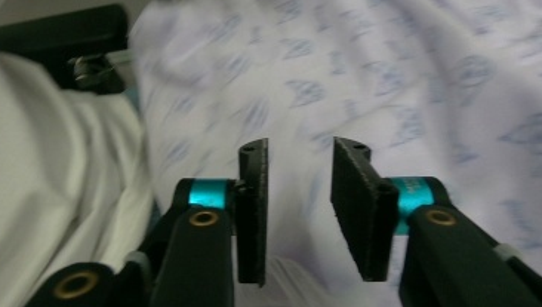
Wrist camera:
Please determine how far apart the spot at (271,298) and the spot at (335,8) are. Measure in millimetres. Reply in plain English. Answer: The distance is about 261 mm.
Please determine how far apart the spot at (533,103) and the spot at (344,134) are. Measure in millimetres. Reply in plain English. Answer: The distance is about 125 mm.
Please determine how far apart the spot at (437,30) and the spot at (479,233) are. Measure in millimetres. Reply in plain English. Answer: The distance is about 254 mm.
